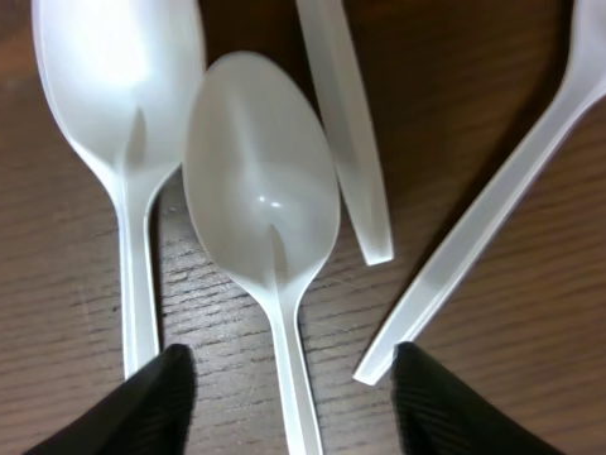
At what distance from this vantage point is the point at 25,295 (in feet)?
0.39

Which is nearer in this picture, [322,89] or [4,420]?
[322,89]

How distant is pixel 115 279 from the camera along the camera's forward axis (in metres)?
0.12

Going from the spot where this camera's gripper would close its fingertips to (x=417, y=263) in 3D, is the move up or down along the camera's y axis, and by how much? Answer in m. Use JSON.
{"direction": "up", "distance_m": 0.024}

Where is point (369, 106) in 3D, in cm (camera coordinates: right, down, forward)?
(1.7, -3.1, 10.6)

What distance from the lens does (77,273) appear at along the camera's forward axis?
118 millimetres

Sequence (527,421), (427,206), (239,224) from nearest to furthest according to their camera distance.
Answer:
(239,224)
(427,206)
(527,421)

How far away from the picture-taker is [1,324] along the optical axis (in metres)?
0.12

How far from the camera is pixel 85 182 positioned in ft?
0.36

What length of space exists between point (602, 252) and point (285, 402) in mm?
108

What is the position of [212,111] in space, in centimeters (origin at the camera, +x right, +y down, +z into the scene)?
(-1.9, -2.5, 8.6)

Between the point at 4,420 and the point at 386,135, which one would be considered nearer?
the point at 386,135

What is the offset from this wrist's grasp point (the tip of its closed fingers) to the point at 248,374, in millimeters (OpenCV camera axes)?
(-14, 13, 38)

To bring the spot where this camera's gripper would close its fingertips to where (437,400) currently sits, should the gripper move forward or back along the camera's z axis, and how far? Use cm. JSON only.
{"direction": "back", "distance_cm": 2.6}

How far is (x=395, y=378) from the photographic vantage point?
0.10 metres

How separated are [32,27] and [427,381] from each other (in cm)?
11.8

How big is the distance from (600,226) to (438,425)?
0.09 meters

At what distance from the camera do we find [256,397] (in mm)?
136

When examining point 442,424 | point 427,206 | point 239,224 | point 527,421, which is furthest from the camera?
point 527,421

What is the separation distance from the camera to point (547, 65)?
0.10m

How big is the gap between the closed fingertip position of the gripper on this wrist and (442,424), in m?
0.04

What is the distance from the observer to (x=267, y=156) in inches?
3.52

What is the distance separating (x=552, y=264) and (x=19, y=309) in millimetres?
161

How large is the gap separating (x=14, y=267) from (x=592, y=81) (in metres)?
0.16

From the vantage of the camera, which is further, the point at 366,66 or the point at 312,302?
the point at 312,302

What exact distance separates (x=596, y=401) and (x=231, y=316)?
0.416ft

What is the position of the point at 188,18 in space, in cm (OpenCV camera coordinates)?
(-2.6, -4.7, 9.1)
